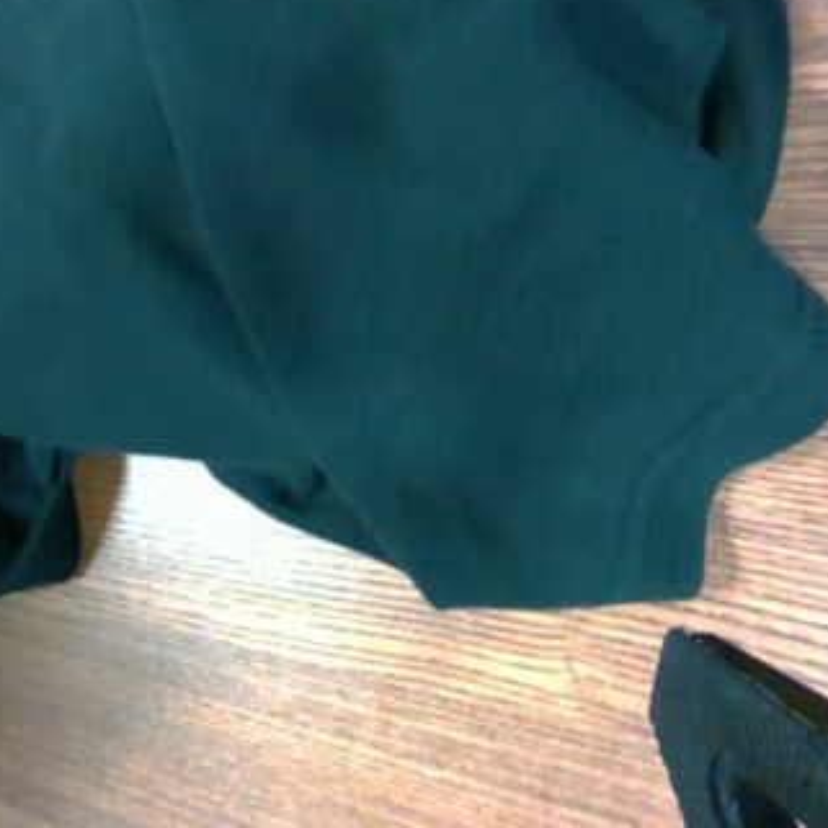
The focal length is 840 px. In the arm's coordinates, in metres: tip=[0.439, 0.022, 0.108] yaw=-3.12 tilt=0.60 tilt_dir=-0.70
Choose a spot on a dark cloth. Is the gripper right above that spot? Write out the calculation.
Dark cloth: at (264, 187)
Going straight down, the gripper lands at: (511, 502)
Gap right in the image ~ -0.048 m
Gap up in the image ~ 0.068 m
Image right, in the arm's axes = (cos(yaw), sin(yaw)) = (cos(-3.12), sin(-3.12)) = (-1.000, -0.022)
Image up, in the arm's axes = (-sin(yaw), cos(yaw)) = (0.022, -1.000)
Move = gap right * image right + gap up * image up = -0.048 * (-1.000, -0.022) + 0.068 * (0.022, -1.000) = (0.049, -0.067) m
New position = tip + move = (0.439, 0.022) + (0.049, -0.067) = (0.488, -0.045) m
Length of the move = sqrt(0.049**2 + (-0.067)**2) = 0.083 m
Lined up (within 0.02 m)? 0.083 >= 0.02, so no
